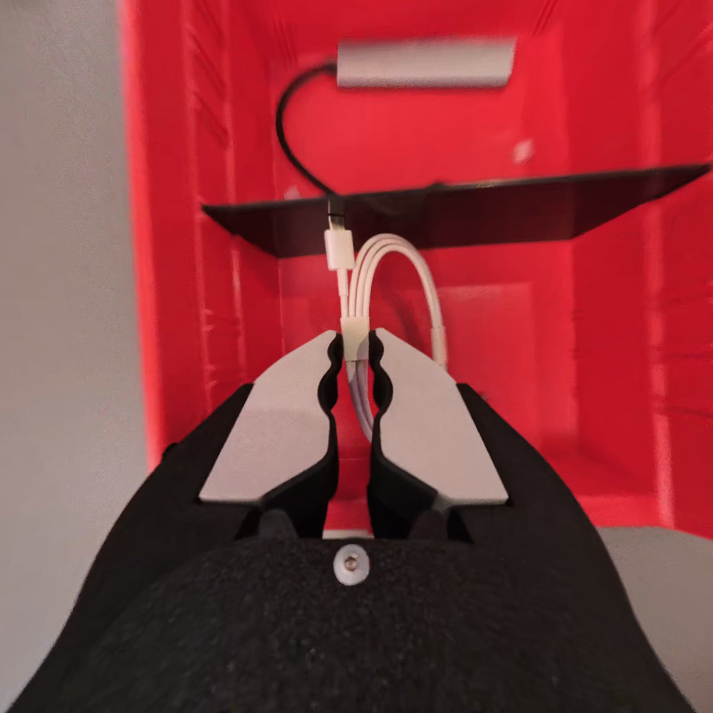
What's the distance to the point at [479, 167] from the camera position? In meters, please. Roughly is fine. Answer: Depth: 0.19 meters.
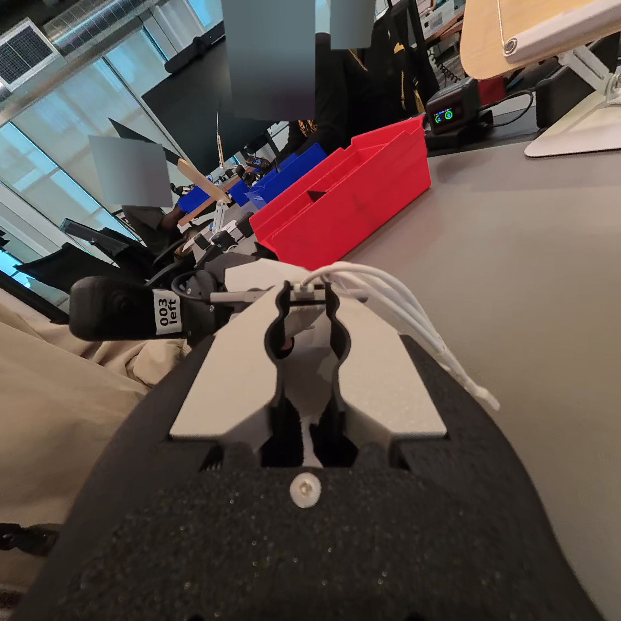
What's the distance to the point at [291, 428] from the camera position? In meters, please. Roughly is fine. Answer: Depth: 0.25 meters.
